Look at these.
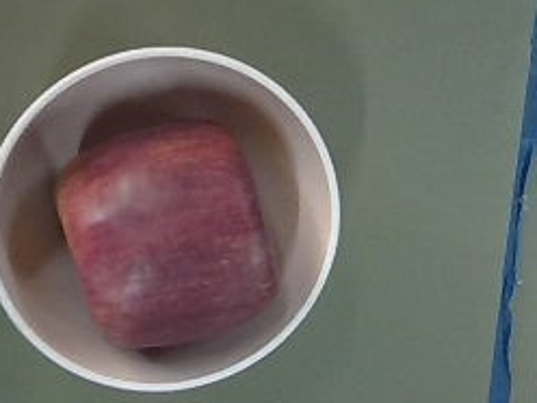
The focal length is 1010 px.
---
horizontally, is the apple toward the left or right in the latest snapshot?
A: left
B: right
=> A: left
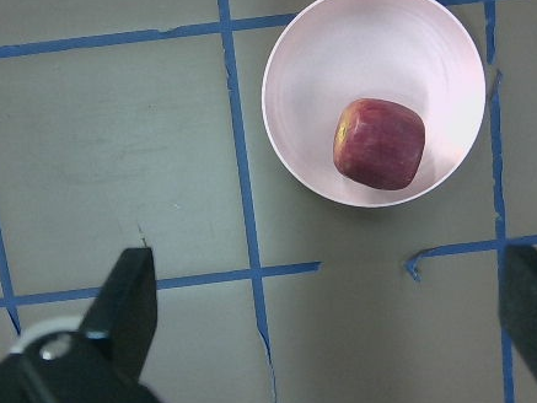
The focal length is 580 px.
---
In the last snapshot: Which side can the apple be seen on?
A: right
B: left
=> A: right
